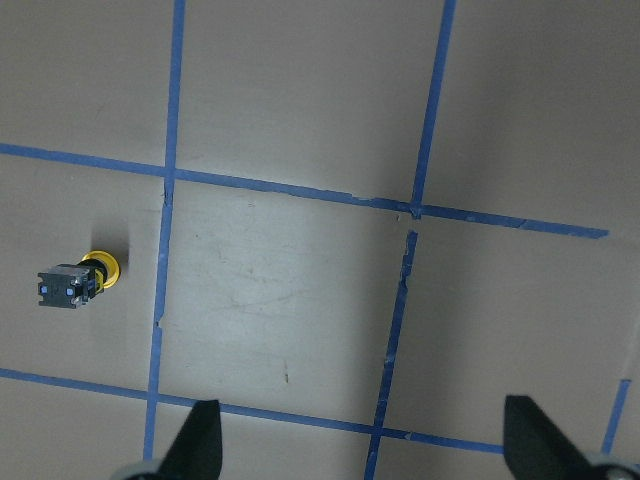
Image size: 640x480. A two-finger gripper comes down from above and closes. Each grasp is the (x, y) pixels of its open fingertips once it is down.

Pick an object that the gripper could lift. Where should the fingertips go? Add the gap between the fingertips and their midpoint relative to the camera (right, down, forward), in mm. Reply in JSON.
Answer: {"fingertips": [[68, 252], [95, 306]], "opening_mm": 55, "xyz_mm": [-220, 35, 424]}

